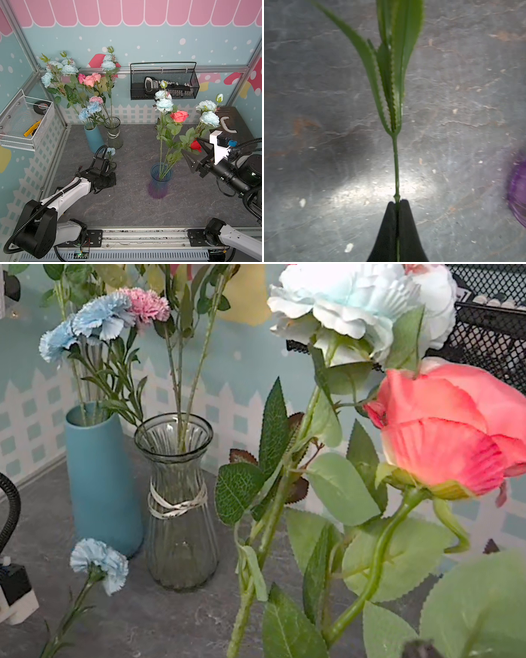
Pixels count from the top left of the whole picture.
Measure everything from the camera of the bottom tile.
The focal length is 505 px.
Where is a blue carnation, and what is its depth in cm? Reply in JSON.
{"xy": [100, 564], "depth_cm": 64.8}
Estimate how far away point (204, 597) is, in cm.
68.7
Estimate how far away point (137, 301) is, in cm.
59.9
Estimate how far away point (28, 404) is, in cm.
97.9
